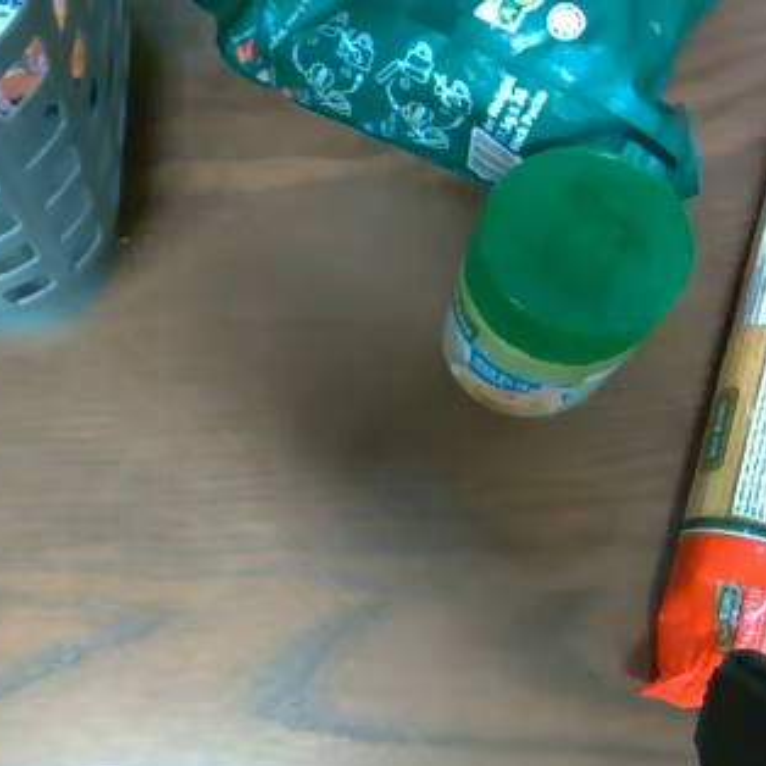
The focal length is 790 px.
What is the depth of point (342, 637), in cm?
29.1
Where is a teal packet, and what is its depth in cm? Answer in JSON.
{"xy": [479, 81], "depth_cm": 28.3}
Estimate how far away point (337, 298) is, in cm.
33.2
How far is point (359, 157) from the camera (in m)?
0.35
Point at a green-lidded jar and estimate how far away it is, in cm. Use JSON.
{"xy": [581, 245], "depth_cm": 24.1}
